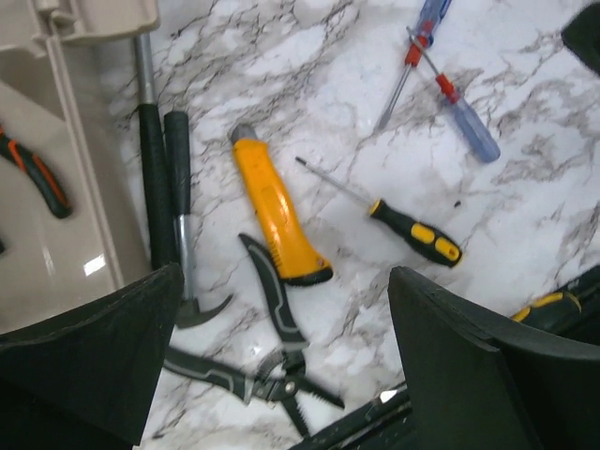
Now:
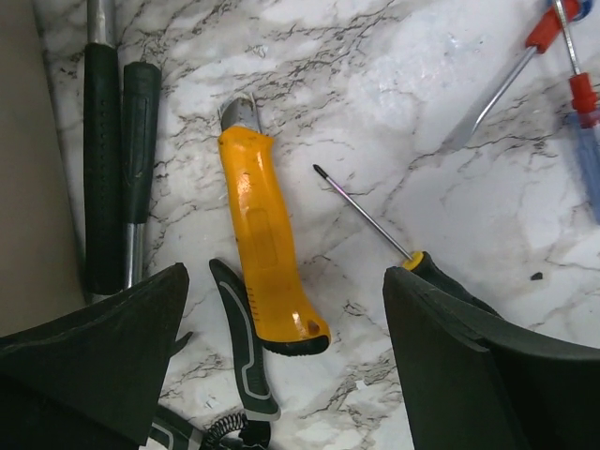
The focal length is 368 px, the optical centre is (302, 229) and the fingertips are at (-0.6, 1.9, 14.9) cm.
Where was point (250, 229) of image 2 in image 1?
[265, 201]
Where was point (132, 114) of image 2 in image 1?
[174, 143]
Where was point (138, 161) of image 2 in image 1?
[181, 172]
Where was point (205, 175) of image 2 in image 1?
[225, 177]
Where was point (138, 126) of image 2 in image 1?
[179, 149]
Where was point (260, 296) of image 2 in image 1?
[279, 246]
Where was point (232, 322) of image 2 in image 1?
[262, 276]
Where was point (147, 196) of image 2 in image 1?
[189, 196]
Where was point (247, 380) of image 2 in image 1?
[280, 318]
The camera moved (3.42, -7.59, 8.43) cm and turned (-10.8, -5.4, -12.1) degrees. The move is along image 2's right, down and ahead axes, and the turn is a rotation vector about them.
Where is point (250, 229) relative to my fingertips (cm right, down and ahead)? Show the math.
In image 1: (265, 201)
Lens distortion: small
Without the rotation = (265, 201) rotated by (10.8, 5.4, 12.1) degrees = (313, 126)
Disparity in y = 126 - 229 = -103 px
Pixels from centre = 126 - 229 = -103 px
Depth = (focal length * move down - pixels from centre * move ahead) / disparity = (368 * (-7.59) - (-103) * 8.43) / (-103) = (-2793.12 - (-868.29)) / (-103) = -1924.83 / (-103) = 18.7 cm
Right of the camera = (x - centre x) * depth / focal length = (250 - 302) * 18.7 / 368 = -2.6 cm
Down from the camera = (y - centre y) * depth / focal length = (229 - 229) * 18.7 / 368 = 0.0 cm
From the fingertips = (right, down, depth) - fingertips = (-2.6, 0.0, 18.7) - (-0.6, 1.9, 14.9) = (-2.0, -1.9, 3.8) cm
If I closed now, would that point be between the fingertips? no
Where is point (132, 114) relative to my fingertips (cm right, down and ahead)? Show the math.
In image 1: (174, 143)
Lens distortion: small
Without the rotation = (174, 143) rotated by (10.8, 5.4, 12.1) degrees = (233, 46)
Disparity in x = 233 - 132 = 101 px
Pixels from centre = 233 - 302 = -69 px
Depth = (focal length * move right - pixels from centre * move ahead) / disparity = (368 * 3.42 - (-69) * 8.43) / 101 = (1258.56 - (-581.67)) / 101 = 1840.23 / 101 = 18.2 cm
Right of the camera = (x - centre x) * depth / focal length = (132 - 302) * 18.2 / 368 = -8.4 cm
Down from the camera = (y - centre y) * depth / focal length = (114 - 229) * 18.2 / 368 = -5.7 cm
From the fingertips = (right, down, depth) - fingertips = (-8.4, -5.7, 18.2) - (-0.6, 1.9, 14.9) = (-7.8, -7.6, 3.3) cm
If I closed now, would that point be between the fingertips? no
